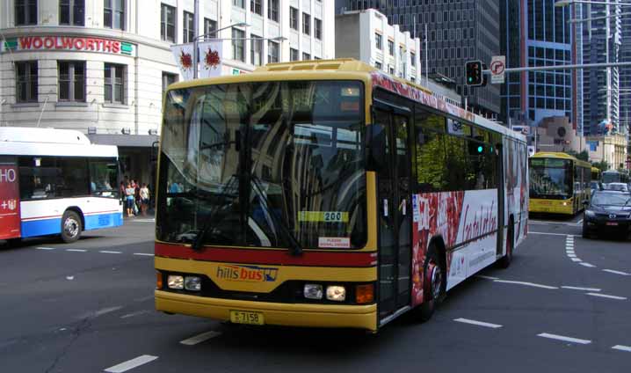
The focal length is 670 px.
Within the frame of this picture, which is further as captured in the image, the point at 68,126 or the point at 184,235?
the point at 68,126

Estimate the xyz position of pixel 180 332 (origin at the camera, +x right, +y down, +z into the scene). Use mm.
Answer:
(-1642, 1771, 8180)

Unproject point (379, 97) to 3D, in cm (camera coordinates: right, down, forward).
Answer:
(68, -95, 712)

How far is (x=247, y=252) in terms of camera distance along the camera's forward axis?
672cm

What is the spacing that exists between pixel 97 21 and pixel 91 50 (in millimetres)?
1602

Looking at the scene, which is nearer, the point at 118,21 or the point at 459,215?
the point at 459,215

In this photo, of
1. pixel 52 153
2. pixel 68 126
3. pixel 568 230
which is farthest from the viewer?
pixel 68 126

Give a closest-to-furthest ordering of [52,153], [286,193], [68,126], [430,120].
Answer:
[286,193] < [430,120] < [52,153] < [68,126]

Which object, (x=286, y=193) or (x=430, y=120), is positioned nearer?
(x=286, y=193)

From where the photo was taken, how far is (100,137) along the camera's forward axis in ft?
114

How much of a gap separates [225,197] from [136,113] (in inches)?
1276

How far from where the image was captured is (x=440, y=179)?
927 centimetres

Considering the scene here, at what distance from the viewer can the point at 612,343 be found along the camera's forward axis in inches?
309

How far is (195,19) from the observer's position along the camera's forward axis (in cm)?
3288

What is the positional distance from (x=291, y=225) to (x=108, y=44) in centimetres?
3255

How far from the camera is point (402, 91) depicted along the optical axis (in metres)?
7.94

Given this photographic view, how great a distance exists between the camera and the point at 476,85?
24719 millimetres

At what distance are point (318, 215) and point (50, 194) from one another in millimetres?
14578

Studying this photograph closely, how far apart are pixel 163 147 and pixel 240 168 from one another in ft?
3.49

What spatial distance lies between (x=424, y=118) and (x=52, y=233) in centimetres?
1385

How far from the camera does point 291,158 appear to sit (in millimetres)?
6727

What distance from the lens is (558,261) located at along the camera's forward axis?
16.0 metres

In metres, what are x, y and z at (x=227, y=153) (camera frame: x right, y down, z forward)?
(-0.91, -0.34, 6.95)
